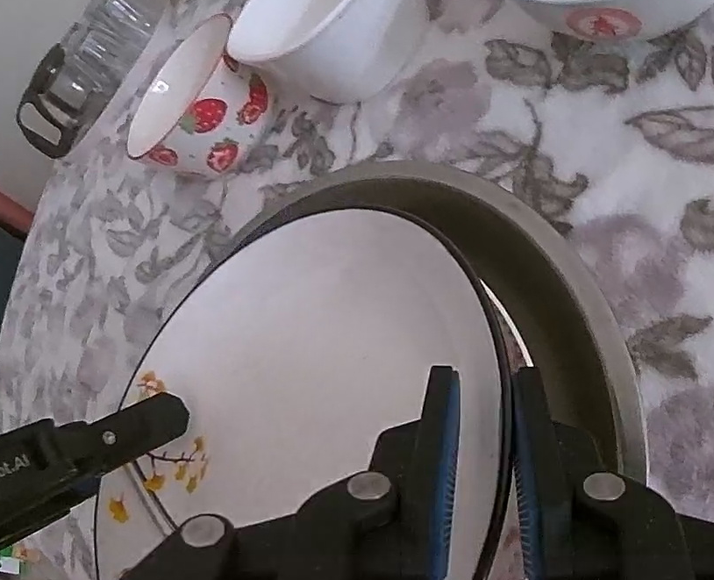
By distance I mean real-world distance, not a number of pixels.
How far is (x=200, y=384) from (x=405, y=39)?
202 millimetres

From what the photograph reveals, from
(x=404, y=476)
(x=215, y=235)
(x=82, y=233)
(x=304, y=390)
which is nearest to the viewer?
(x=404, y=476)

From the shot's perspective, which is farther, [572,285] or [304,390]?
[304,390]

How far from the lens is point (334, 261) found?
0.575ft

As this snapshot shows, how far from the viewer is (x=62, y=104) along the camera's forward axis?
64.5 cm

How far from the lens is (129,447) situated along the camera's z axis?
0.18 metres

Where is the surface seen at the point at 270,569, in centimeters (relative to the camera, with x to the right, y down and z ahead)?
(-1.4, 4.1, 7.1)

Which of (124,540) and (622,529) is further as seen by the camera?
(124,540)

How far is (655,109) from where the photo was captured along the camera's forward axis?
0.18 meters

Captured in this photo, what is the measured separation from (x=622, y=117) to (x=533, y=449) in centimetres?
15.6

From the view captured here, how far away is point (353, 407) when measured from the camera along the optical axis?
166 millimetres

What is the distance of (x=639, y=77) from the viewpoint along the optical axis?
18.5cm

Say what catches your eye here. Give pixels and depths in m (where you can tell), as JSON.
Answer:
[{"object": "plain white bowl", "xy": [335, 17], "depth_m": 0.230}, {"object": "strawberry bowl", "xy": [202, 112], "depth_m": 0.299}, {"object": "glass jug", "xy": [97, 53]}, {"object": "steel plate", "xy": [553, 254], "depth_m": 0.151}, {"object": "pink floral plate", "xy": [501, 578]}]

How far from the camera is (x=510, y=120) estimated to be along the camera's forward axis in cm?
21.7

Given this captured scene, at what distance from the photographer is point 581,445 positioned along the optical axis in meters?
0.09

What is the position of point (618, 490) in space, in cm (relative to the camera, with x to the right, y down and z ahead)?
(3.7, 3.1, 7.0)

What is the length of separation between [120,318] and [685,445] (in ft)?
1.24
